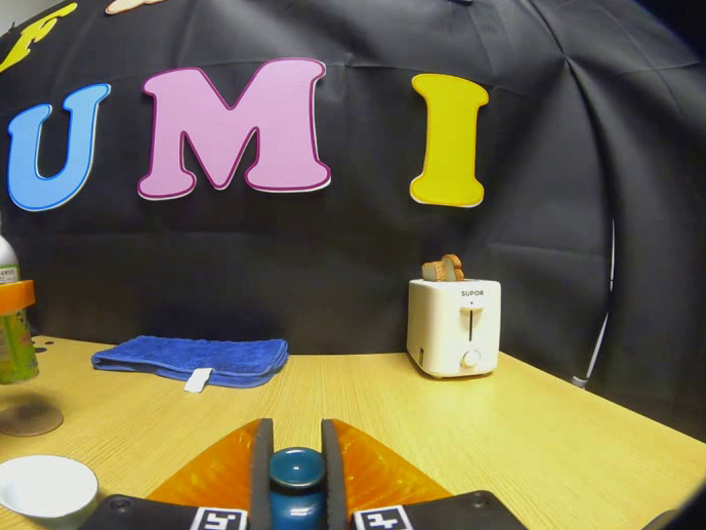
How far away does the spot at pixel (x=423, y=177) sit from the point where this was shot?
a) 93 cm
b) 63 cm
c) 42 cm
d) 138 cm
b) 63 cm
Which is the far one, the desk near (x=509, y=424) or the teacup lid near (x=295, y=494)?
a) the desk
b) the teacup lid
a) the desk
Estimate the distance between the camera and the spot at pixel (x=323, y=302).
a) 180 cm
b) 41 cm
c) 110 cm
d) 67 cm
d) 67 cm
